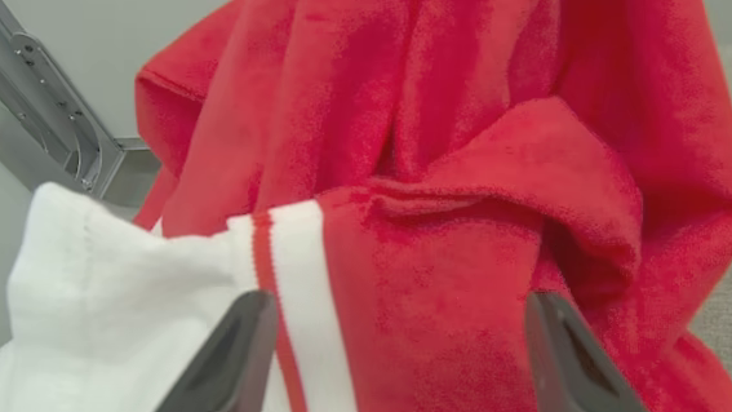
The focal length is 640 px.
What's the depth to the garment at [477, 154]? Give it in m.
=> 0.122 metres
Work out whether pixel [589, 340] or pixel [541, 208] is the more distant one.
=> Pixel [541, 208]
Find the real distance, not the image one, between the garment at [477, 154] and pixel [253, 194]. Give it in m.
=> 0.047 metres
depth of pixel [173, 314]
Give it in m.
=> 0.129 metres
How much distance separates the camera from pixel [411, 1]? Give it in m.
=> 0.130 metres
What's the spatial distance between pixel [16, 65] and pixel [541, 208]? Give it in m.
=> 0.664 metres
